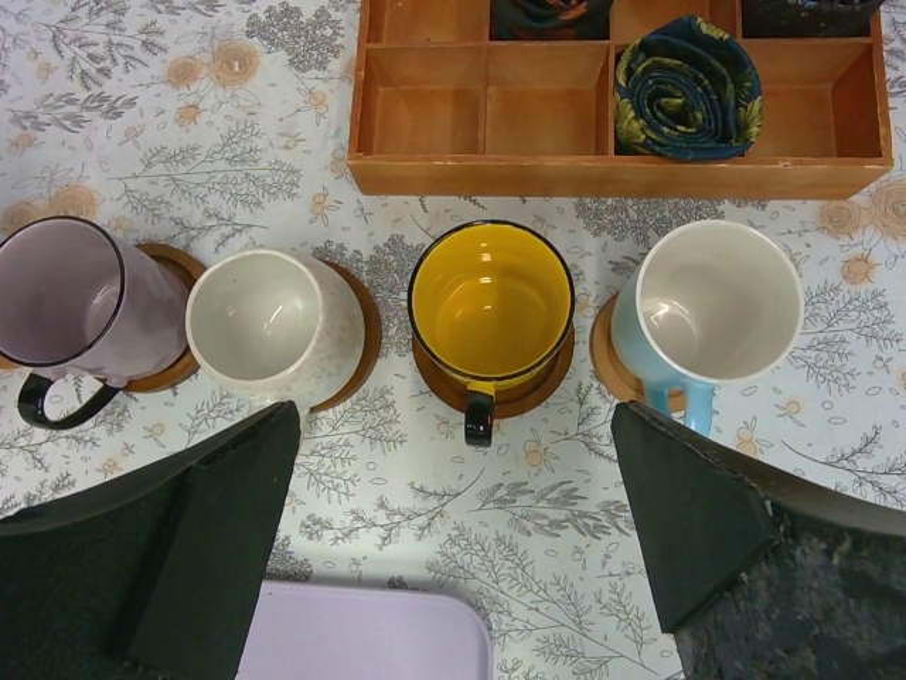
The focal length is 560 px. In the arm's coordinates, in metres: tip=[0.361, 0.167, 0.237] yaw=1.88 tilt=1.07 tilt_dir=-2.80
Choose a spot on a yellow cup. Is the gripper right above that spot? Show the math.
Yellow cup: pixel (491, 296)
Spot straight below the gripper: (480, 436)
Error right in the image: about 0.006 m
Error up in the image: about 0.097 m
Image right, in the arm's axes = (cos(yaw), sin(yaw)) = (cos(1.88), sin(1.88)) = (-0.304, 0.953)
Image up, in the arm's axes = (-sin(yaw), cos(yaw)) = (-0.953, -0.304)
Move = error right * image right + error up * image up = 0.006 * (-0.304, 0.953) + 0.097 * (-0.953, -0.304) = (-0.094, -0.024) m
New position = tip + move = (0.361, 0.167) + (-0.094, -0.024) = (0.267, 0.143) m
Length of the move = sqrt((-0.094)^2 + (-0.024)^2) = 0.097 m
Lined up (within 0.02 m)? 0.097 >= 0.02, so no
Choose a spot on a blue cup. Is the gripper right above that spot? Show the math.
Blue cup: pixel (709, 310)
Spot straight below the gripper: (480, 436)
Error right in the image: about 0.143 m
Error up in the image: about 0.078 m
Image right, in the arm's axes = (cos(yaw), sin(yaw)) = (cos(1.88), sin(1.88)) = (-0.304, 0.953)
Image up, in the arm's axes = (-sin(yaw), cos(yaw)) = (-0.953, -0.304)
Move = error right * image right + error up * image up = 0.143 * (-0.304, 0.953) + 0.078 * (-0.953, -0.304) = (-0.118, 0.113) m
New position = tip + move = (0.361, 0.167) + (-0.118, 0.113) = (0.243, 0.280) m
Length of the move = sqrt((-0.118)^2 + 0.113^2) = 0.163 m
Lined up (within 0.02 m)? 0.163 >= 0.02, so no
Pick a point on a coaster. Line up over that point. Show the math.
Coaster: pixel (620, 383)
Spot straight below the gripper: (480, 436)
Error right in the image: about 0.090 m
Error up in the image: about 0.036 m
Image right, in the arm's axes = (cos(yaw), sin(yaw)) = (cos(1.88), sin(1.88)) = (-0.304, 0.953)
Image up, in the arm's axes = (-sin(yaw), cos(yaw)) = (-0.953, -0.304)
Move = error right * image right + error up * image up = 0.090 * (-0.304, 0.953) + 0.036 * (-0.953, -0.304) = (-0.062, 0.075) m
New position = tip + move = (0.361, 0.167) + (-0.062, 0.075) = (0.299, 0.242) m
Length of the move = sqrt((-0.062)^2 + 0.075^2) = 0.097 m
Lined up before the move (within 0.02 m)? 0.097 >= 0.02, so no
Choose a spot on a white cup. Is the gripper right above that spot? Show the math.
White cup: pixel (275, 322)
Spot straight below the gripper: (480, 436)
Error right in the image: about -0.140 m
Error up in the image: about 0.080 m
Image right, in the arm's axes = (cos(yaw), sin(yaw)) = (cos(1.88), sin(1.88)) = (-0.304, 0.953)
Image up, in the arm's axes = (-sin(yaw), cos(yaw)) = (-0.953, -0.304)
Move = error right * image right + error up * image up = -0.140 * (-0.304, 0.953) + 0.080 * (-0.953, -0.304) = (-0.034, -0.158) m
New position = tip + move = (0.361, 0.167) + (-0.034, -0.158) = (0.327, 0.009) m
Length of the move = sqrt((-0.034)^2 + (-0.158)^2) = 0.162 m
Lined up (within 0.02 m)? 0.162 >= 0.02, so no
